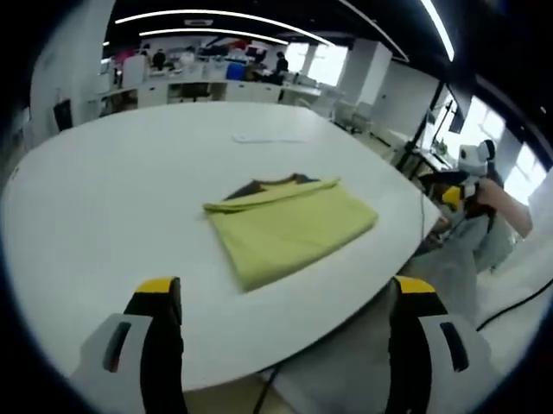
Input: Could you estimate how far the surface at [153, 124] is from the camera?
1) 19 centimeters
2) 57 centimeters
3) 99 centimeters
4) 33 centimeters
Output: 2) 57 centimeters
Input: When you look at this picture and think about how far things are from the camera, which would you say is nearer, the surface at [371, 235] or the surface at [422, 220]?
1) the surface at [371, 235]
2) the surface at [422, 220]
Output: 1) the surface at [371, 235]
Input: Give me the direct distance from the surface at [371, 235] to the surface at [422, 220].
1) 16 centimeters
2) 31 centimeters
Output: 2) 31 centimeters
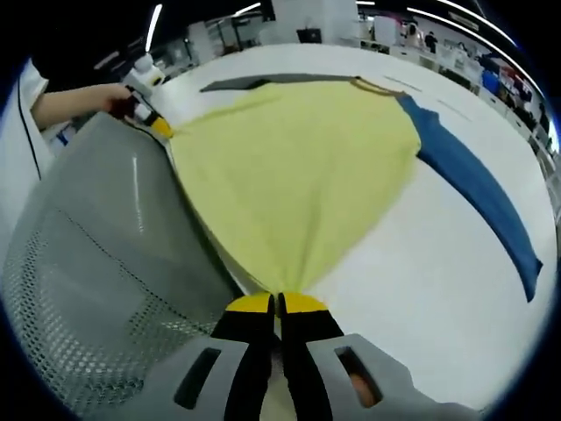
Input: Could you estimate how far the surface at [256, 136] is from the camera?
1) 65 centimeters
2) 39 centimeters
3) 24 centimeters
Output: 3) 24 centimeters
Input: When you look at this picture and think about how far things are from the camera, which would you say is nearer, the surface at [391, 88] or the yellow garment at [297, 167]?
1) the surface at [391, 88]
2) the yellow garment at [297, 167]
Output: 2) the yellow garment at [297, 167]
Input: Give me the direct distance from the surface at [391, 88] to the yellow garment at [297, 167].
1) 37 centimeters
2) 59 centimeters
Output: 1) 37 centimeters
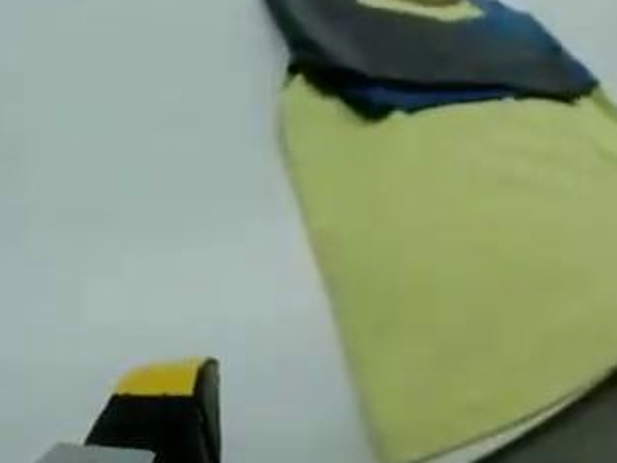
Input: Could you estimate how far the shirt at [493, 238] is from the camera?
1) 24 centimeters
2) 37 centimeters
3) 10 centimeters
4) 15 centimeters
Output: 1) 24 centimeters
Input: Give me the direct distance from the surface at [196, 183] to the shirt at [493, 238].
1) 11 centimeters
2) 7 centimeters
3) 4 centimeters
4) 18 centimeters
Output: 4) 18 centimeters
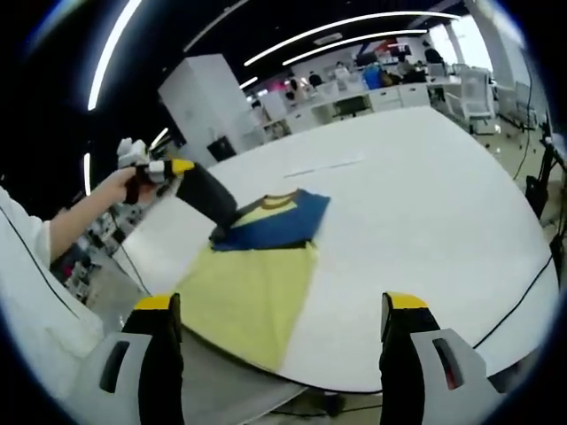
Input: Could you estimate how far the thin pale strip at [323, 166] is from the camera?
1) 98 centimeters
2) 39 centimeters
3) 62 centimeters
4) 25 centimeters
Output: 3) 62 centimeters
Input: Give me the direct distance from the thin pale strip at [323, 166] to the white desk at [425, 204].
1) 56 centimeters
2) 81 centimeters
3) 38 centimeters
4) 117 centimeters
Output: 3) 38 centimeters
